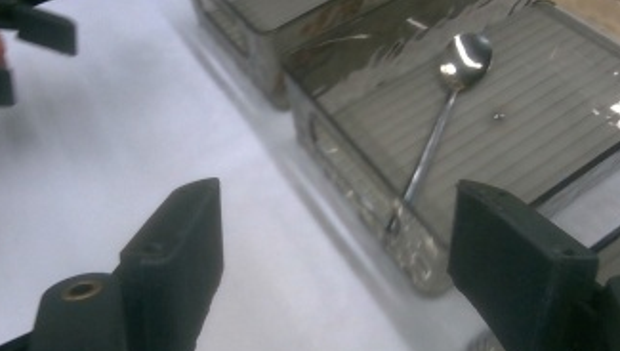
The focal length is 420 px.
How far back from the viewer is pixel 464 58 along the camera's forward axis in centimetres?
31.1

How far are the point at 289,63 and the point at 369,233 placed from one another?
11.6cm

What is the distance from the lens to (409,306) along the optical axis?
24.0cm

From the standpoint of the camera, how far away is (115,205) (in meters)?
0.291

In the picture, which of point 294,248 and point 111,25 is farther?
point 111,25

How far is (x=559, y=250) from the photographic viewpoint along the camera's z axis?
70 millimetres

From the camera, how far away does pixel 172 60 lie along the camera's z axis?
0.366 meters

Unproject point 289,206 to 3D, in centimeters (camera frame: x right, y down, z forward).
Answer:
(-1.4, 2.1, 28.0)

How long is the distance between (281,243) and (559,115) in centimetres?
21.7

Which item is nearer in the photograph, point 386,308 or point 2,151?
point 386,308

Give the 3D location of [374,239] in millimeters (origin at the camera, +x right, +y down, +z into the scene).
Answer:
(41, 40, 262)

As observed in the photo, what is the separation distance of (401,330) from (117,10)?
39.4 centimetres

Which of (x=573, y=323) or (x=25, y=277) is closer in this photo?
(x=573, y=323)

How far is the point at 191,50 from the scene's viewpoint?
37.0 centimetres

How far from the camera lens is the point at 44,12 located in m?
0.272

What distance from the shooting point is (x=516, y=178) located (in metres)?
0.276

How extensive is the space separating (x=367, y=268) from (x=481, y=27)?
23.3cm

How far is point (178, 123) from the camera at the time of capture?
0.326m

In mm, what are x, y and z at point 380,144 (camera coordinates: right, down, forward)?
(50, -22, 299)

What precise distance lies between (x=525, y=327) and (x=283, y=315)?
184 mm

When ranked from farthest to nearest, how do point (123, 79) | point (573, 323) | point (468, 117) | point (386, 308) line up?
point (123, 79) → point (468, 117) → point (386, 308) → point (573, 323)

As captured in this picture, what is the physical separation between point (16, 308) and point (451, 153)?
30.2 cm

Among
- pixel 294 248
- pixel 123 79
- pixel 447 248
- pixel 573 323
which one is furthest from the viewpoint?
pixel 123 79
